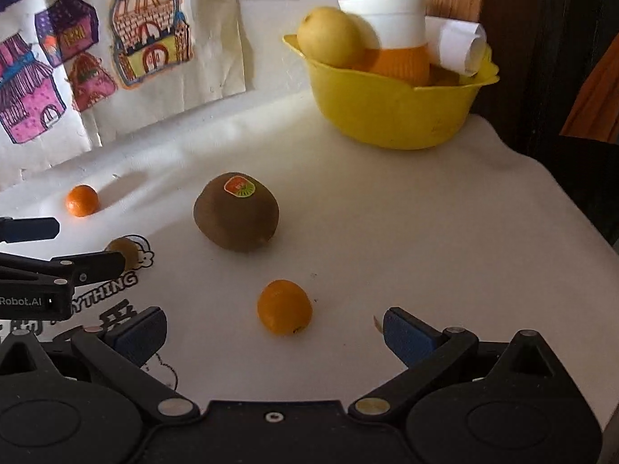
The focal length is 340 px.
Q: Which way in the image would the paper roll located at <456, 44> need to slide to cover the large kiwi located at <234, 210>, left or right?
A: left
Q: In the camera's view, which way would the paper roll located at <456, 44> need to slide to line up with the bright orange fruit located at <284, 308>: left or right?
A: left
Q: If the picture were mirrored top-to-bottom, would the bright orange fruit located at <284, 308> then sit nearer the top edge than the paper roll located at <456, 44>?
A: yes
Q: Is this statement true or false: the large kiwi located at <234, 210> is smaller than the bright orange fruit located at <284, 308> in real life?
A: false
